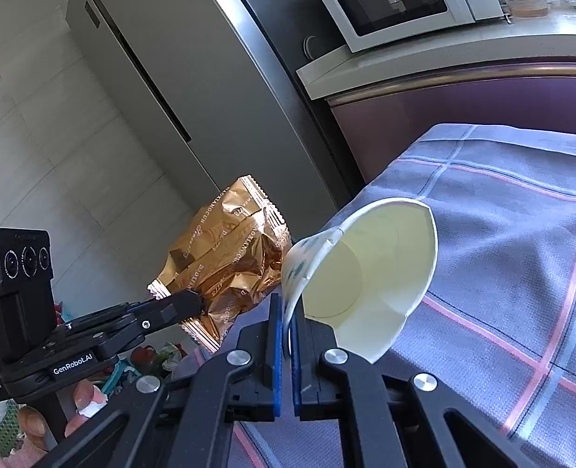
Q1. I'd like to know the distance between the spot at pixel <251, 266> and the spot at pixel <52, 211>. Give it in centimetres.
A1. My estimate is 133.2 centimetres.

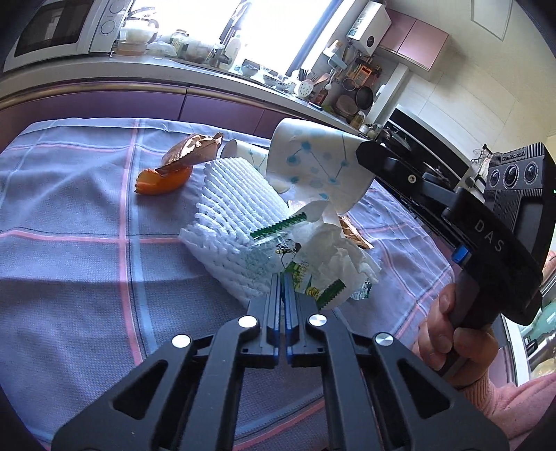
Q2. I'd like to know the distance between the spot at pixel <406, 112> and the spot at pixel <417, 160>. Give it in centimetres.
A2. My estimate is 58.1 centimetres.

